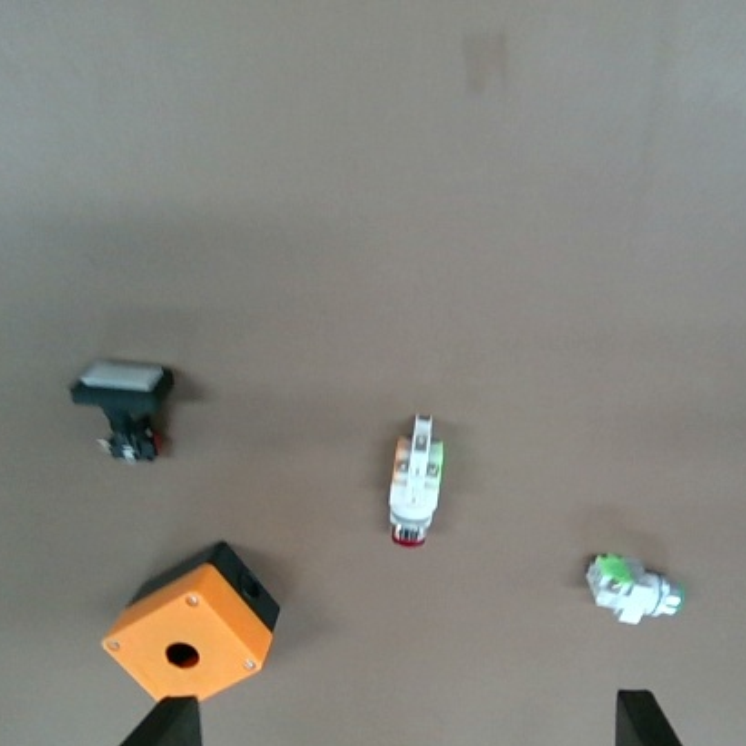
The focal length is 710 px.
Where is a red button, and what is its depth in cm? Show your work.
Position in the image: (412, 480)
Endpoints: (408, 545), (424, 415)
Size in the image = √((424 - 408)² + (545 - 415)²) = 131 px
Physical size ≈ 8.4 cm
Distance = focal length · physical size / size in the image = 710 · 8.4 / 131 = 45.5 cm
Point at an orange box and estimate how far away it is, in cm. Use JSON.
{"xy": [189, 627], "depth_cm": 43.8}
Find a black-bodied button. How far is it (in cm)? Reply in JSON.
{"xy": [122, 389], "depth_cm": 41.1}
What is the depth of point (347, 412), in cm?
45.5
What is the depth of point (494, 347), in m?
0.440
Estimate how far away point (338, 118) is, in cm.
38.5
